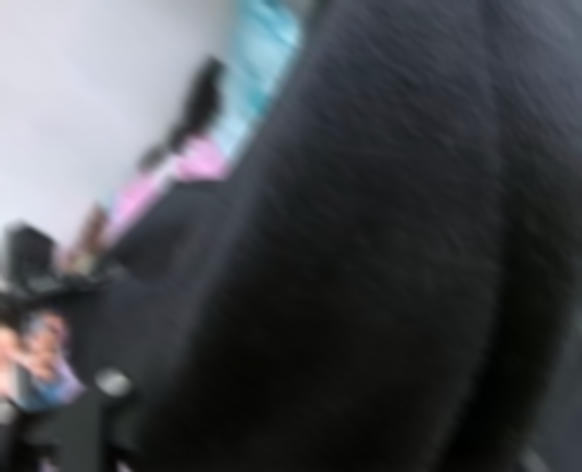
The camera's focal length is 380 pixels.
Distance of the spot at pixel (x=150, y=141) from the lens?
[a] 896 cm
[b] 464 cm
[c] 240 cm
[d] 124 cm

[d]

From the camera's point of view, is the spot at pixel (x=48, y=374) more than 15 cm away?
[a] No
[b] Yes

[b]

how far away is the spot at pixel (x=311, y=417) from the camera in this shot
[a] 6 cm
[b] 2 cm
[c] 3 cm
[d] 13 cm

[a]

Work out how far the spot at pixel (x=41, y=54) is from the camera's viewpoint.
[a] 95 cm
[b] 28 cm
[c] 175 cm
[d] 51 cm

[a]

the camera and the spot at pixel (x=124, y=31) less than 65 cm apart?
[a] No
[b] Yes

[a]

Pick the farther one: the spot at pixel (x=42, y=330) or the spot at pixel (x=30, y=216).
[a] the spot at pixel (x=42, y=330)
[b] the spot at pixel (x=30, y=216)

[b]

